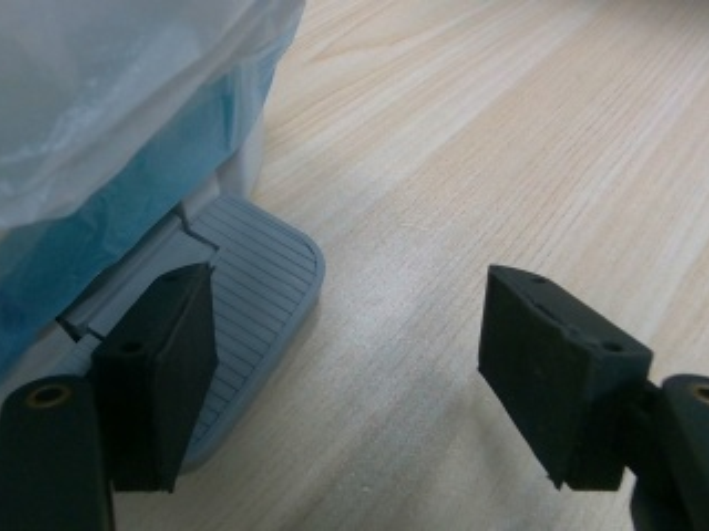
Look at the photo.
In terms of distance to the camera, between point x=364, y=388 and point x=455, y=82 the larger belongs to point x=455, y=82.
In terms of distance to the camera, between point x=324, y=65 and the ribbed grey pedal near x=255, y=275 the larger belongs to point x=324, y=65.
In terms of distance to the camera, between point x=683, y=49 and point x=601, y=142 the larger belongs to point x=683, y=49.
In terms of distance to the camera, between point x=528, y=397 and point x=450, y=180 the larger belongs to point x=450, y=180.
